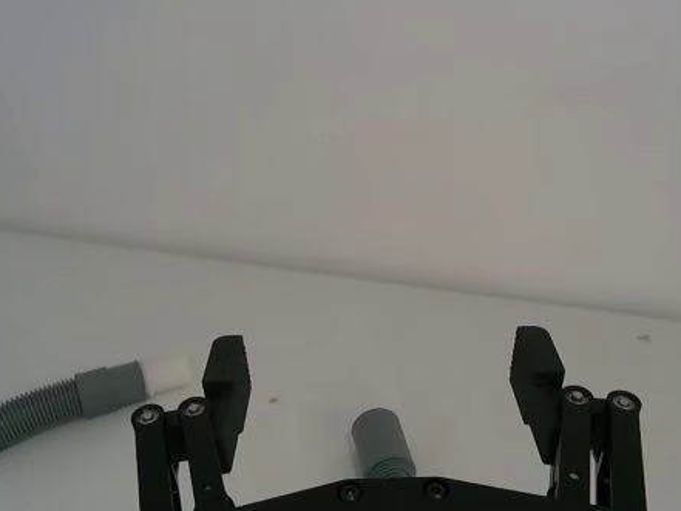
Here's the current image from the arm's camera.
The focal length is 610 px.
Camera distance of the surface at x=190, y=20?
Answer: Depth: 0.427 m.
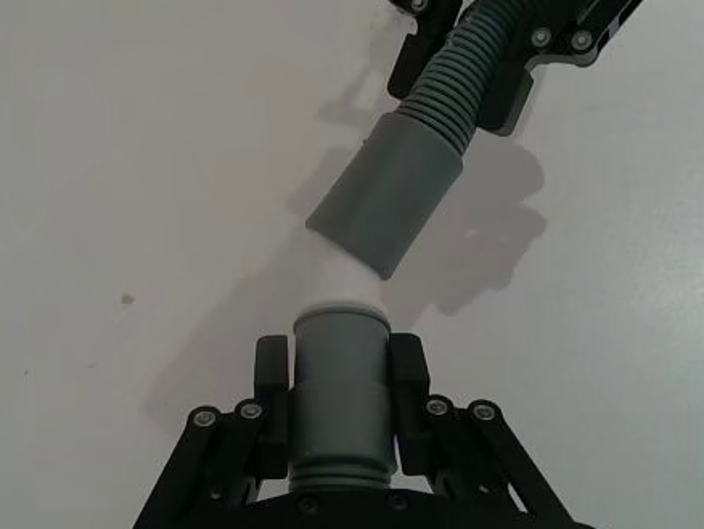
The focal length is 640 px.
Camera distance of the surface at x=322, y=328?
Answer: Depth: 0.149 m.
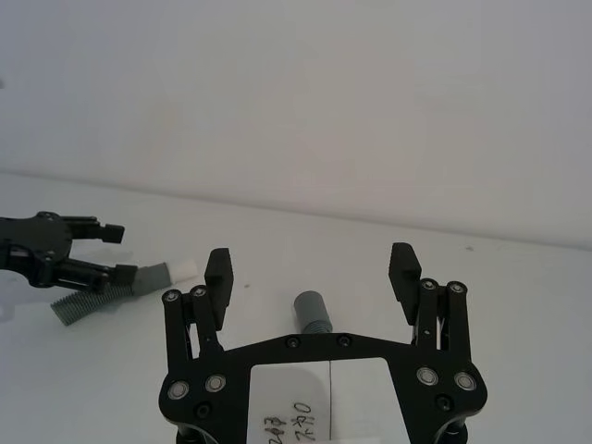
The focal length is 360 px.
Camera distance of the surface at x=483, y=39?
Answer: Depth: 0.353 m.
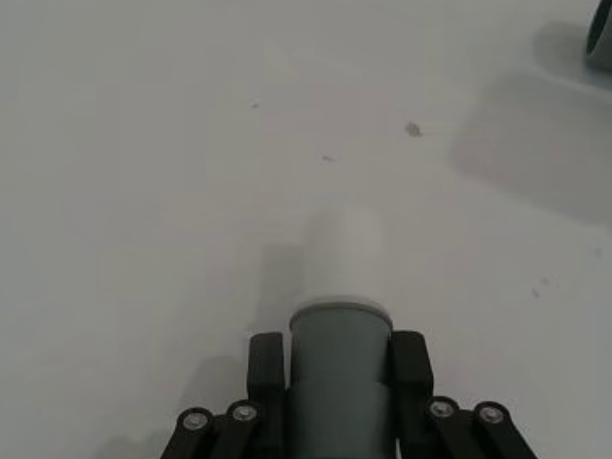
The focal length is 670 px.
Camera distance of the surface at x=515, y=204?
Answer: Depth: 0.173 m.
